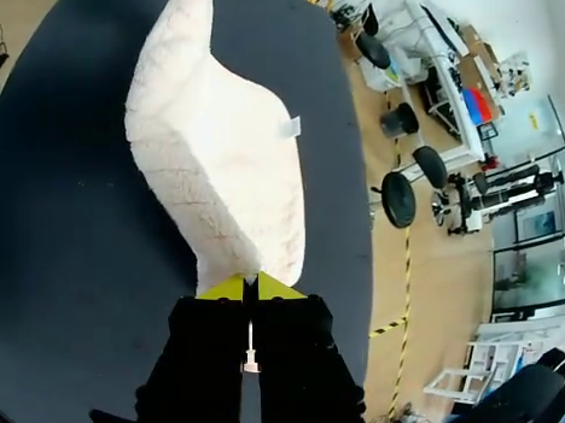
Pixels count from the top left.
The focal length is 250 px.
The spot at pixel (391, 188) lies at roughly 117.8 centimeters from the camera.
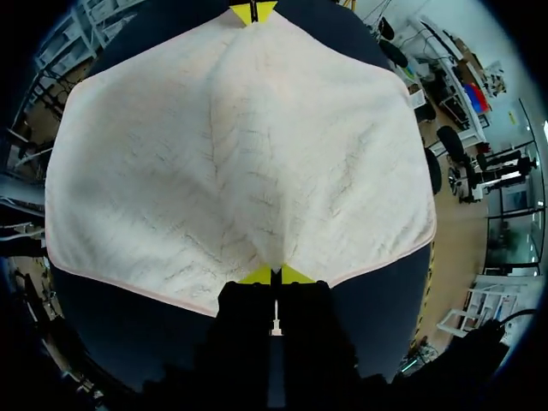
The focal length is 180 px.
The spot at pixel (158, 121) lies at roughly 15.9 centimeters from the camera.
